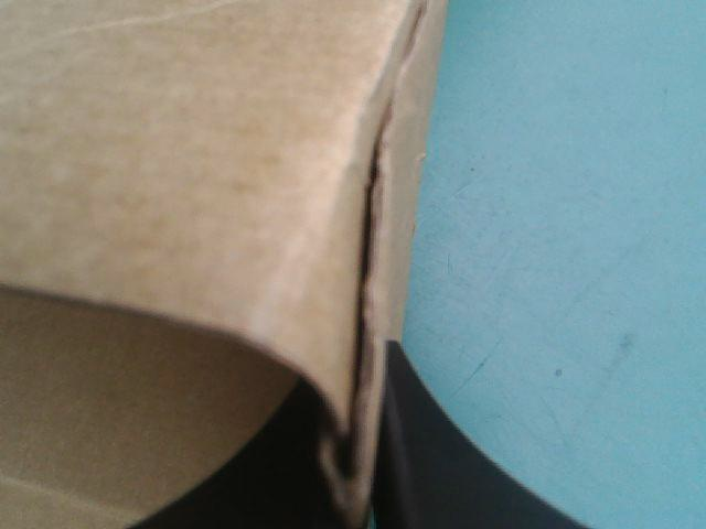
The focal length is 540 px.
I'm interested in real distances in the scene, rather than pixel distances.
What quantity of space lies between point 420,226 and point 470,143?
0.056 metres

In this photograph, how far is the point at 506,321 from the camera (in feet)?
0.919

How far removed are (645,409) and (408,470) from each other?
241 millimetres

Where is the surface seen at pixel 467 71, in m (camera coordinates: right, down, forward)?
(0.066, -0.097, 0.315)

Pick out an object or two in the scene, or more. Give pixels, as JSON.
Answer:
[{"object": "brown box", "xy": [199, 187]}]

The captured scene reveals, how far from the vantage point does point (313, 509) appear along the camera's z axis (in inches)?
2.50

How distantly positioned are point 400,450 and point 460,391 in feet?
0.667

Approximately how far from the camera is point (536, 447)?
0.867 feet

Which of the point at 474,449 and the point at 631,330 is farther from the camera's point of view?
the point at 631,330

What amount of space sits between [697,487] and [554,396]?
75 millimetres

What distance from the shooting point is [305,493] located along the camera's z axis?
6.6cm

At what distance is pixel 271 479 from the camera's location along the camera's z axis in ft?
0.228

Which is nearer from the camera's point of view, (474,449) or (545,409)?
(474,449)

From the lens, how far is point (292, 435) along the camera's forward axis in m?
0.081

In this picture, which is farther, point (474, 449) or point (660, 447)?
point (660, 447)

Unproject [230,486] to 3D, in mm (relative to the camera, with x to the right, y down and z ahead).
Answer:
(-15, 31, 68)

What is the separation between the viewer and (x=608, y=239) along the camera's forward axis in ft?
0.943

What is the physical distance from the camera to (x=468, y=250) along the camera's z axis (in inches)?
11.38
